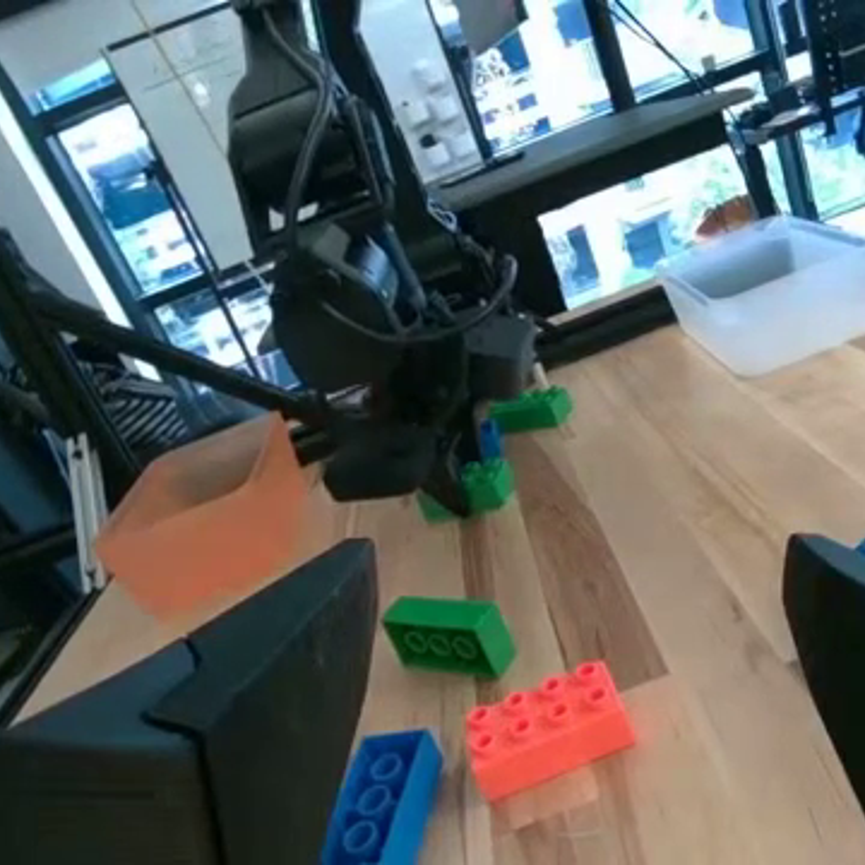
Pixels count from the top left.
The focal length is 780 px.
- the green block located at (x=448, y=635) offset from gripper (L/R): Left 44 millimetres
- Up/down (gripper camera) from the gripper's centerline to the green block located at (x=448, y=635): Down
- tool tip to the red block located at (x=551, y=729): 224 millimetres
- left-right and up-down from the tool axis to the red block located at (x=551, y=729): Right 4 millimetres, down 163 millimetres
